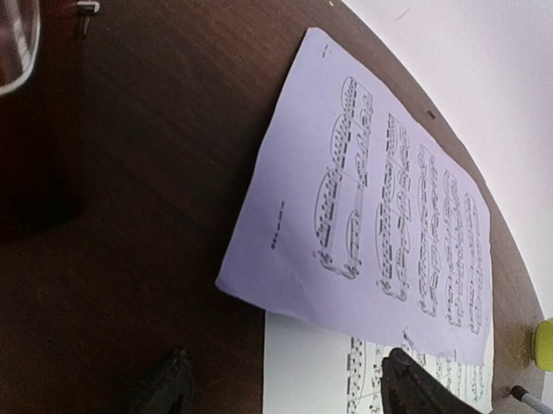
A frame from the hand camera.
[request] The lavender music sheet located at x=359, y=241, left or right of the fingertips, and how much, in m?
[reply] Right by 0.042 m.
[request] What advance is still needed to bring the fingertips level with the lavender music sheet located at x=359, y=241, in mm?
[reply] 80 mm.
